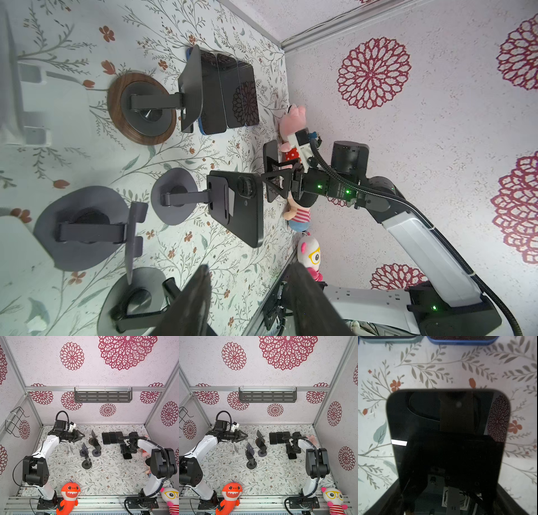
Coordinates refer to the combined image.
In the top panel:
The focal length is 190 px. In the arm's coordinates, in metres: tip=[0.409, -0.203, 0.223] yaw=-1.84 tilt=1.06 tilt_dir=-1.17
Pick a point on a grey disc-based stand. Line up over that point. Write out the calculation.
Grey disc-based stand: at (163, 214)
Going straight down, the gripper lands at: (117, 233)
Offset right in the image ~ 0.082 m
Offset up in the image ~ 0.003 m
Image right, in the arm's axes = (cos(yaw), sin(yaw)) = (cos(-1.84), sin(-1.84)) = (-0.266, -0.964)
Image up, in the arm's axes = (-sin(yaw), cos(yaw)) = (0.964, -0.266)
Move = offset right * image right + offset up * image up = 0.082 * (-0.266, -0.964) + 0.003 * (0.964, -0.266) = (-0.019, -0.080) m
Goal = tip + move = (0.409, -0.203) + (-0.019, -0.080) = (0.390, -0.283) m
Distance to move = sqrt((-0.019)**2 + (-0.080)**2) = 0.082 m
Lined up already (within 0.02 m)? 0.082 >= 0.02, so no
